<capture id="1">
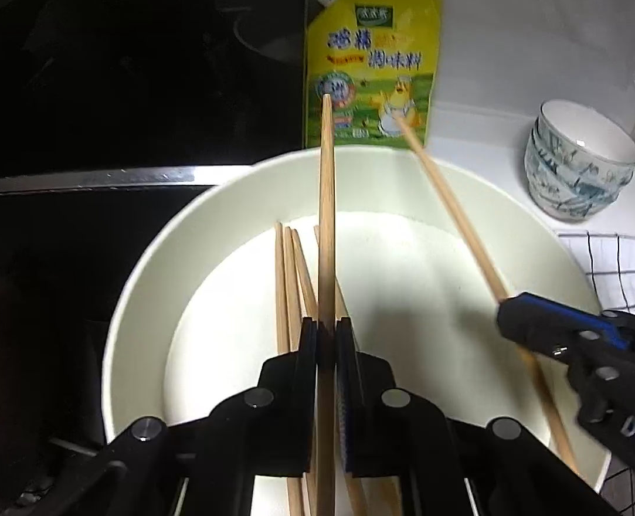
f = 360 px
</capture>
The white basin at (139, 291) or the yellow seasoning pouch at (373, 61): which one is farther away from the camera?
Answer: The yellow seasoning pouch
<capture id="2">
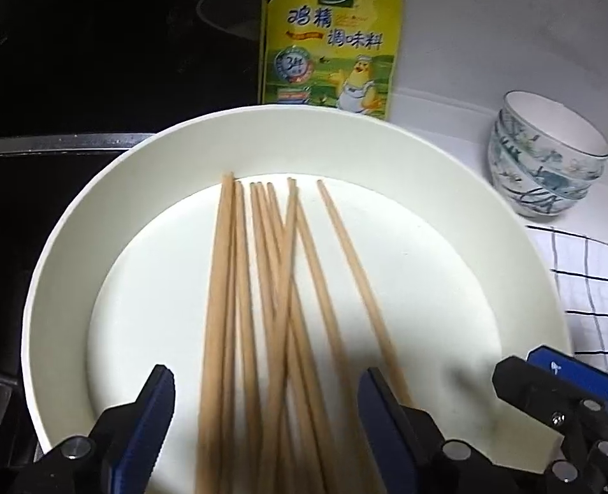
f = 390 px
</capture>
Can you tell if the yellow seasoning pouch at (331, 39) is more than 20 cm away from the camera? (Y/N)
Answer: Y
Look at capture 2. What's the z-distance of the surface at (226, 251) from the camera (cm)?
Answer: 24.0 cm
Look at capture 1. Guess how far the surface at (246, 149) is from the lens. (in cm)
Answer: 29.8 cm
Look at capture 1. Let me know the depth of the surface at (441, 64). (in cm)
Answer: 30.7 cm
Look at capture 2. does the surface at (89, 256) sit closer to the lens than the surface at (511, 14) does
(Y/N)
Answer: Y
